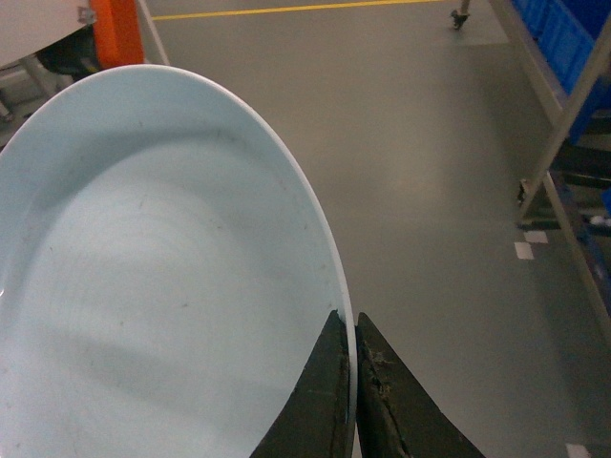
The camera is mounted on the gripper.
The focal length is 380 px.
Estimate the camera's range to the blue tray at column 567, row 43. I need it in cm. Number only.
=> 112.9
Less than 8 cm between the lens and pixel column 225, row 270?
=> nope
Which of pixel column 557, row 64 and pixel column 311, row 214 is the camera farther from?
=> pixel column 557, row 64
Say how far the blue tray at column 567, row 43 is from pixel column 311, row 214. I need it in cm. Number only.
=> 140.1
Depth-wise, how much farther is pixel column 546, row 160 than pixel column 160, row 425? I need it in cm. Number only.
=> 98.2
